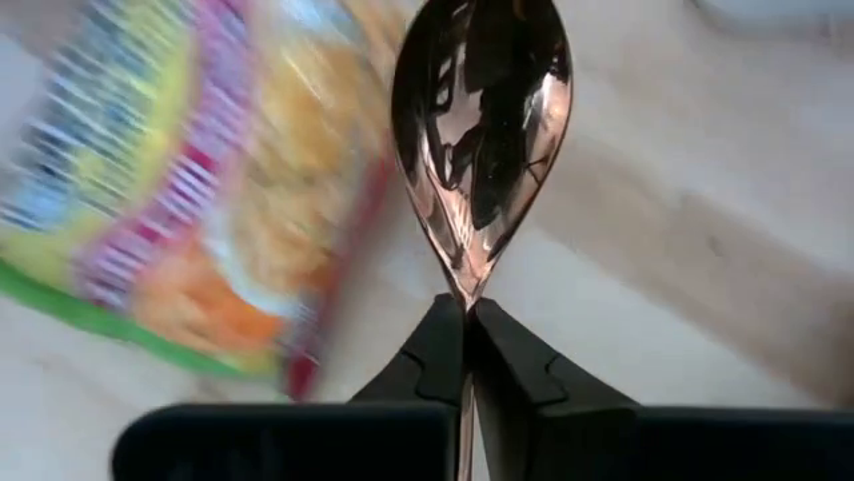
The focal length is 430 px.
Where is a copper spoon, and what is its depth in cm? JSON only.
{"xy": [481, 122], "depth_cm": 9.6}
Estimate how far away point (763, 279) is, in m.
0.152
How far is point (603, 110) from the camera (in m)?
0.162
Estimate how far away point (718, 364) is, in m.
0.149
